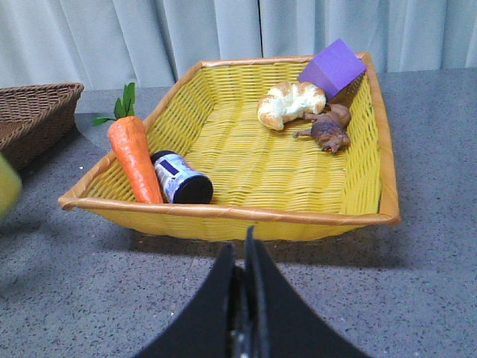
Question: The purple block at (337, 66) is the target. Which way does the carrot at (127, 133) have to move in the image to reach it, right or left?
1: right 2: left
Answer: 1

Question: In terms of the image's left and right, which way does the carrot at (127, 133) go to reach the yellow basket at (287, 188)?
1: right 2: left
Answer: 1

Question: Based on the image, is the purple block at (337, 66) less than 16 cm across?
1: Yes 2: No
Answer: 1

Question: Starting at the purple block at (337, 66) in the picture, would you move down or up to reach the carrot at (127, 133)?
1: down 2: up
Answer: 1

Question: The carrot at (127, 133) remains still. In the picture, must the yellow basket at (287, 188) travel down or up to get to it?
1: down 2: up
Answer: 2

